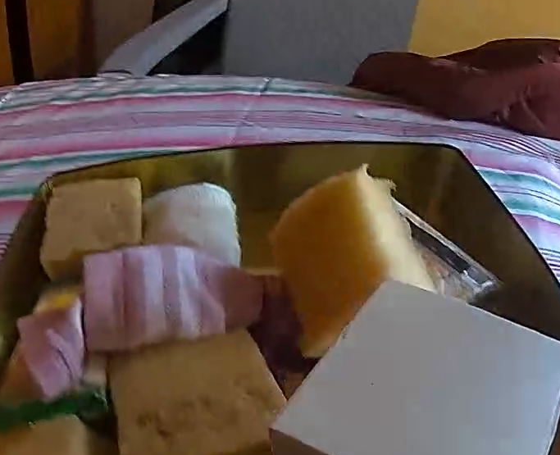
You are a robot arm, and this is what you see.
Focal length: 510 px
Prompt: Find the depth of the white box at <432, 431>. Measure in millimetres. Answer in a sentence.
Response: The white box at <432, 431> sits 81 mm from the camera.

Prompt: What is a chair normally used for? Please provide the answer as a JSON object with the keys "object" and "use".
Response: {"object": "chair", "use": "sitting"}

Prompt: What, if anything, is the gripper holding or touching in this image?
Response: No gripper is visible

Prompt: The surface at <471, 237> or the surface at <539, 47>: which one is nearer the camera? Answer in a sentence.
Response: In the depth comparison of the surface at <471, 237> and the surface at <539, 47>, the closer one is the surface at <471, 237>.

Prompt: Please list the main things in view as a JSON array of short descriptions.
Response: ["yellowish tray or bin", "white box", "yellow sponge-like blocks", "pink and white striped cloth", "white rolled item", "green item", "striped fabric covering", "dark red fabric"]

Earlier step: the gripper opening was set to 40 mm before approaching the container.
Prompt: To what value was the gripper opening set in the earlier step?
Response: 40 mm

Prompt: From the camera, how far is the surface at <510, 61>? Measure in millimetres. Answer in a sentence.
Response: In camera coordinates, the surface at <510, 61> has a depth of 547 mm.

